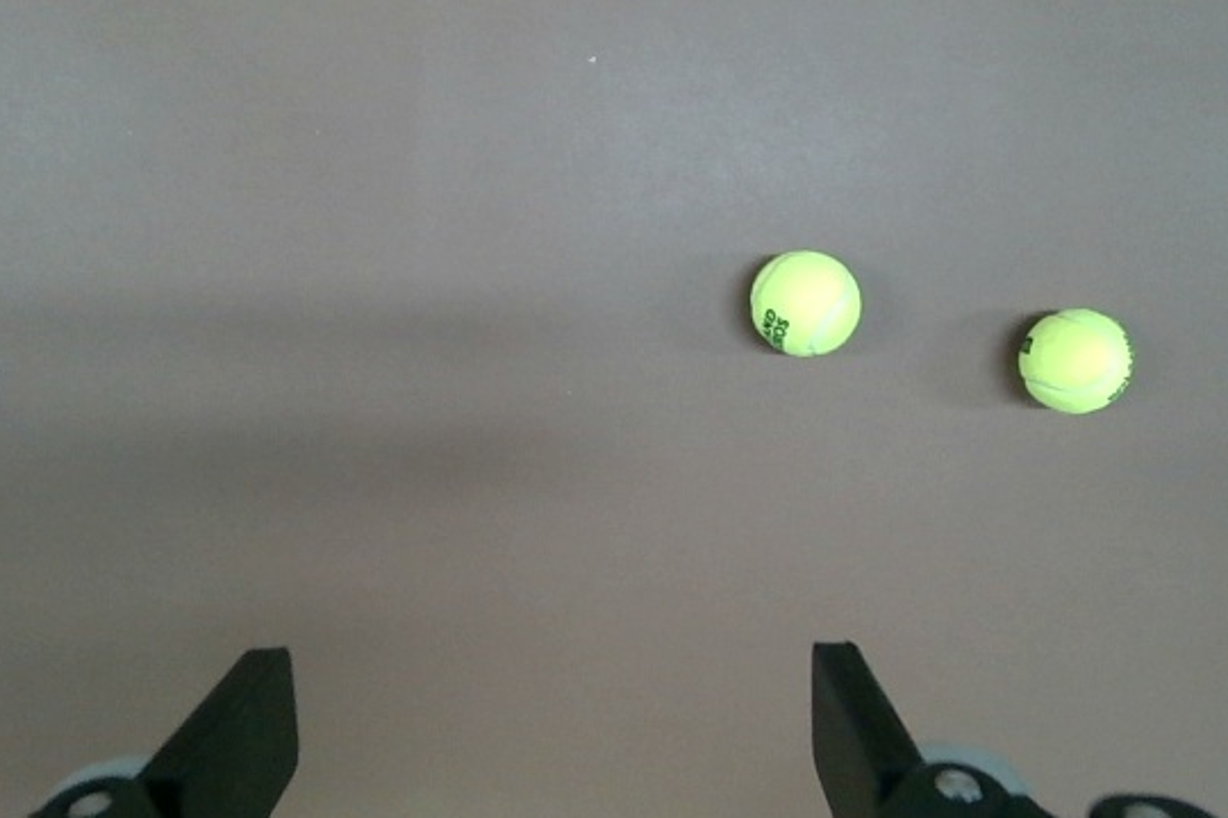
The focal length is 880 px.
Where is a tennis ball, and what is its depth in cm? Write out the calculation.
Position in the image: (806, 291)
Edges: (751, 303), (860, 303)
Span in pixels = 860 − 751 = 109 px
Physical span ≈ 6.8 cm
Distance from the camera = focal length × physical span / span in pixels = 880 × 6.8 / 109 = 54.9 cm
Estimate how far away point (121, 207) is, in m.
0.566
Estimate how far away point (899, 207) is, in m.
0.591
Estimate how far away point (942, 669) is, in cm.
64.0
